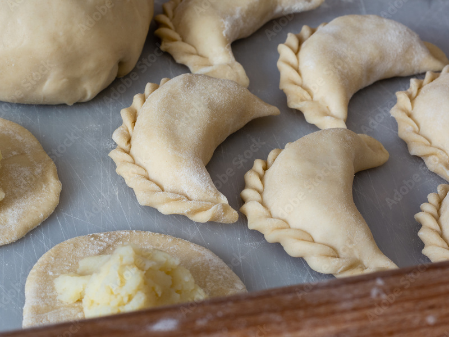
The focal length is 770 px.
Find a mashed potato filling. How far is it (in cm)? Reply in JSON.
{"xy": [128, 282], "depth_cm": 25.9}
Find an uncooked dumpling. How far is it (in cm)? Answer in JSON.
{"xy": [106, 244], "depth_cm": 29.5}
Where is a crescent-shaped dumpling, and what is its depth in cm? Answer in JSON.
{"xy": [182, 142], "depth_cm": 31.5}
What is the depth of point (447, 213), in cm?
31.9
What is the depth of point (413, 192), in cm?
33.9
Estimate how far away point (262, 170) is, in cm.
32.6
